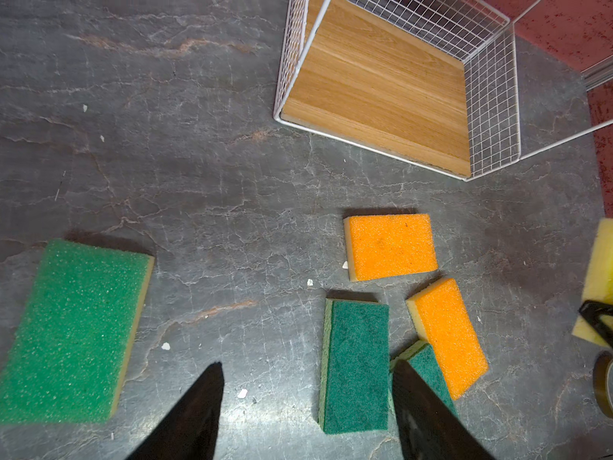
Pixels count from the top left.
Suppose the picture is shown in a mirror. Does the orange sponge near column 437, row 307 then appear on the left?
[1] yes
[2] no
1
In photo terms, if a rope tied to the orange sponge near column 437, row 307 is pulled rightwards, does the orange sponge near column 437, row 307 move toward the centre or away from the centre?
[1] away from the centre
[2] toward the centre
1
